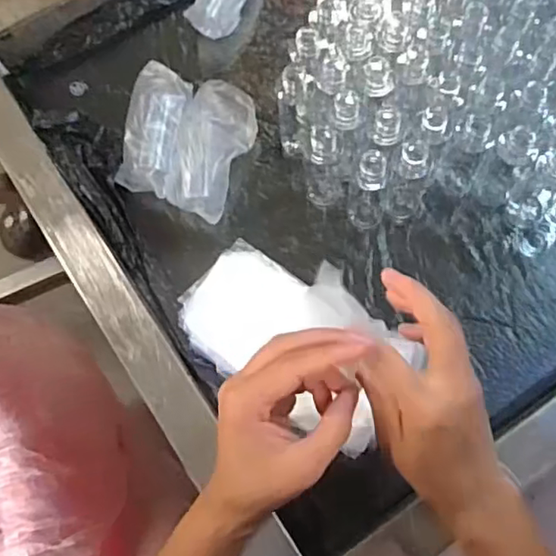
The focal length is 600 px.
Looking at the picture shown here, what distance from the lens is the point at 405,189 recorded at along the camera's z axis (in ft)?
1.726

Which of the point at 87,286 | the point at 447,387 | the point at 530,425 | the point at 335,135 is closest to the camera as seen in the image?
the point at 447,387

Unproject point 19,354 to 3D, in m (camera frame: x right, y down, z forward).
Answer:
(-0.272, 0.081, 0.642)

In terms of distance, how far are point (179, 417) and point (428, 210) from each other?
27.5 cm

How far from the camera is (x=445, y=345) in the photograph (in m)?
0.348

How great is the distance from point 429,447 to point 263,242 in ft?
0.824

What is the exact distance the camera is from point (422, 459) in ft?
1.159

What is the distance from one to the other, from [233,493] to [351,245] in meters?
0.247

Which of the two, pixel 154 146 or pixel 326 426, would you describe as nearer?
pixel 326 426

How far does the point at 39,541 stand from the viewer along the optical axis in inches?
20.64

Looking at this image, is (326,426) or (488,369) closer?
(326,426)

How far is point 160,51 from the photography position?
0.609 meters

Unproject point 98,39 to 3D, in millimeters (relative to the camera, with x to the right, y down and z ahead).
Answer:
(-174, -230, 601)

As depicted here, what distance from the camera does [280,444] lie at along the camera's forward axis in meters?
0.348

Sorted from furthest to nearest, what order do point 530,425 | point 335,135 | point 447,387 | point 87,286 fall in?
point 335,135, point 87,286, point 530,425, point 447,387

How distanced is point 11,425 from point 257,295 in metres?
0.268

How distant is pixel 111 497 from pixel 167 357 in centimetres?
26.7

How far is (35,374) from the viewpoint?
64.1 centimetres

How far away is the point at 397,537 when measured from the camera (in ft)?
1.342

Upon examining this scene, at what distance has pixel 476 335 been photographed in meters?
0.495

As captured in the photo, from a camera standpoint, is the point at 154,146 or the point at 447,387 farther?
the point at 154,146

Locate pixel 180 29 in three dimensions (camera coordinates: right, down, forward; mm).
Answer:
(-95, -245, 607)

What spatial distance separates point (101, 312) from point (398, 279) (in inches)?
9.24
